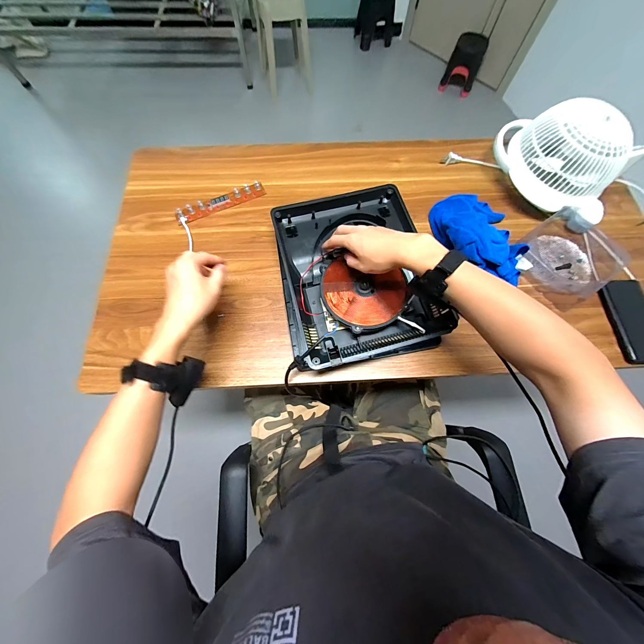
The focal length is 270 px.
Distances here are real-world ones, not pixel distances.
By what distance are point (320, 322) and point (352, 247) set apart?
150mm

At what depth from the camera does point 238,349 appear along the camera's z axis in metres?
0.518

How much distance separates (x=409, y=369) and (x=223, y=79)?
2523 mm

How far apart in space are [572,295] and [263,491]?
739mm

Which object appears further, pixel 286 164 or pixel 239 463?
pixel 286 164

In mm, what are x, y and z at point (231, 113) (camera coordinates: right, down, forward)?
(-694, -1605, 2111)

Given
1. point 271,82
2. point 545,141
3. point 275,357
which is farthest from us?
point 271,82

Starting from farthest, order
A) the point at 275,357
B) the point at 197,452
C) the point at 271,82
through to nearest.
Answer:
the point at 271,82 > the point at 197,452 > the point at 275,357

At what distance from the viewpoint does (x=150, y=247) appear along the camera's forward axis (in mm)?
574

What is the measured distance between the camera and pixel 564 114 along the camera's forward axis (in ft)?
1.822

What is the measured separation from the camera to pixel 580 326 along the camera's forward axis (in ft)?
1.772

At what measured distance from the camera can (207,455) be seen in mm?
934

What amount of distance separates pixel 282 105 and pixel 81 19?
1.283 metres

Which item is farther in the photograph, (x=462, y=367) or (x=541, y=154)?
(x=541, y=154)

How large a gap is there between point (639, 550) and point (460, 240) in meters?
0.459

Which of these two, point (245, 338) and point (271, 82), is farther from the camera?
point (271, 82)

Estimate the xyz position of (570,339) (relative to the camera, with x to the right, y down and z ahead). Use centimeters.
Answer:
(27.3, 2.0, 30.1)

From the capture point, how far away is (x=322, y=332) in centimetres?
50.5

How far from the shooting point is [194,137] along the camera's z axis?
2231mm

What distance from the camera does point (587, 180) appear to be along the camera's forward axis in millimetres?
572

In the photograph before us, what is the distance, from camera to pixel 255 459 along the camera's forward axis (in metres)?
0.614

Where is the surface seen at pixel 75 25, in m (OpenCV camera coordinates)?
(-1.559, -1.877, 1.732)

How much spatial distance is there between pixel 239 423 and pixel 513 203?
41.54 inches
